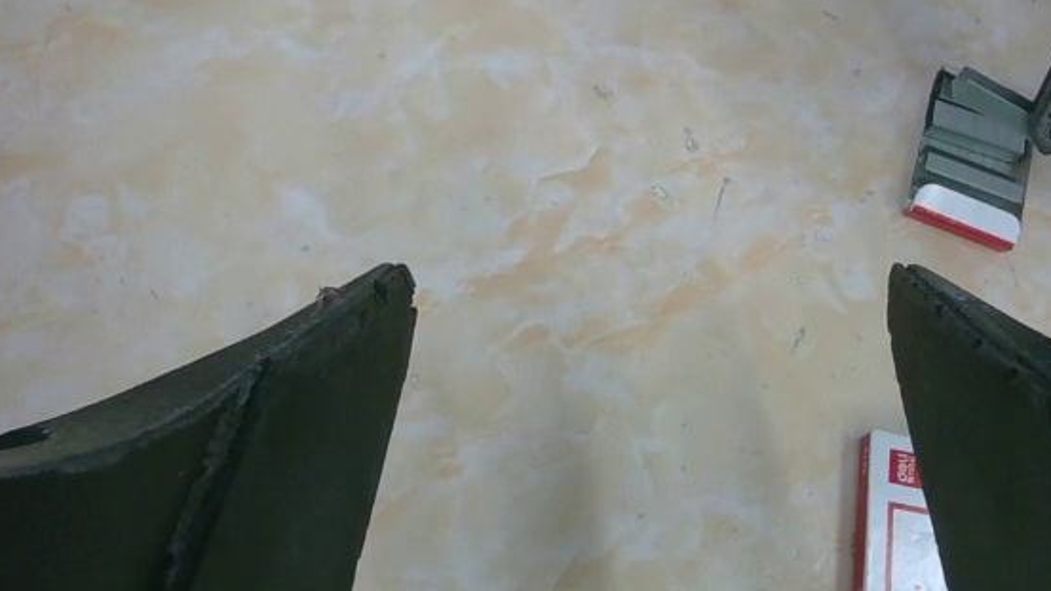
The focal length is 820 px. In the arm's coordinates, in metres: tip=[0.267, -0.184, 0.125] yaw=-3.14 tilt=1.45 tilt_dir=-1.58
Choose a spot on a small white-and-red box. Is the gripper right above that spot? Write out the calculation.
Small white-and-red box: at (899, 590)
Spot straight below the gripper: (600, 453)
Error right in the image ≈ 0.082 m
Error up in the image ≈ -0.037 m
Image right, in the arm's axes = (cos(yaw), sin(yaw)) = (cos(-3.14), sin(-3.14)) = (-1.000, -0.002)
Image up, in the arm's axes = (-sin(yaw), cos(yaw)) = (0.002, -1.000)
Move = error right * image right + error up * image up = 0.082 * (-1.000, -0.002) + (-0.037) * (0.002, -1.000) = (-0.082, 0.037) m
Goal = tip + move = (0.267, -0.184) + (-0.082, 0.037) = (0.185, -0.147) m
Length of the move = sqrt((-0.082)^2 + 0.037^2) = 0.090 m
Lined up (within 0.02 m)? 0.090 >= 0.02, so no
